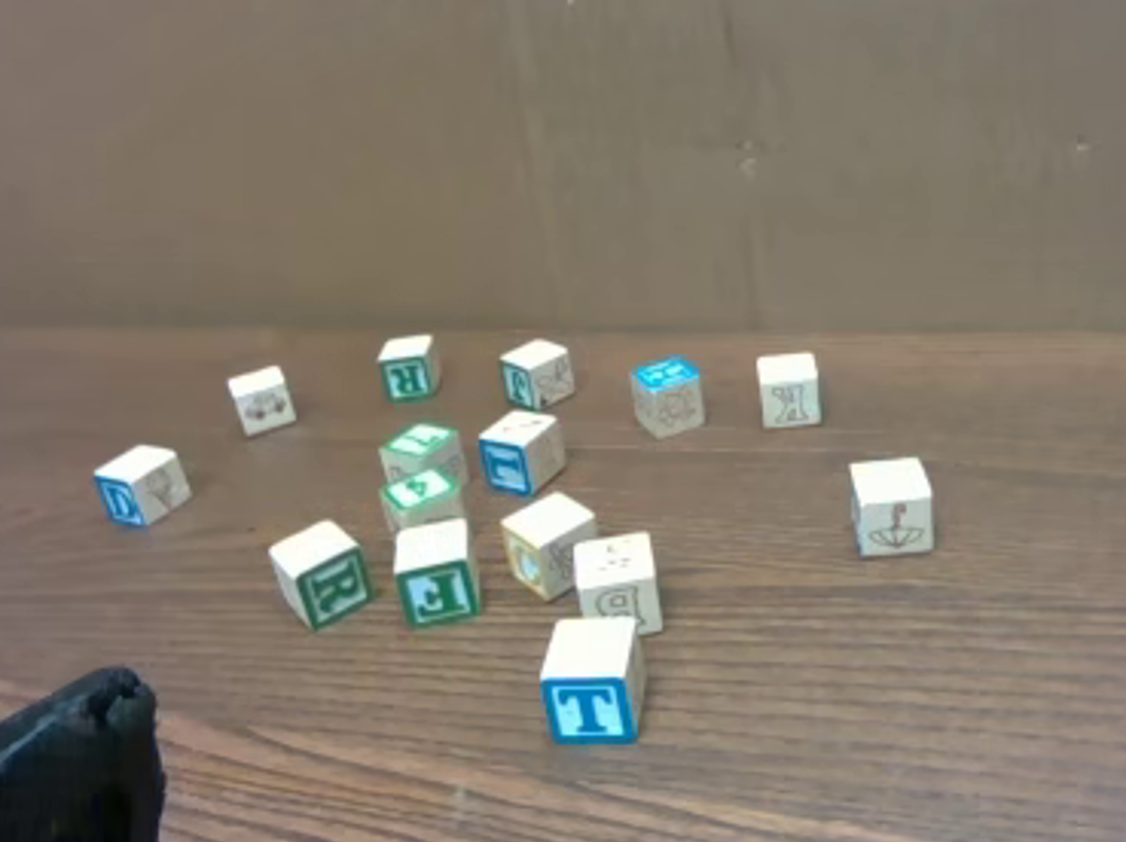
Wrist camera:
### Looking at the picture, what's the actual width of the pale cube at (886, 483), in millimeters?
~32 millimeters

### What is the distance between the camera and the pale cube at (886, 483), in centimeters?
~41.1 centimeters

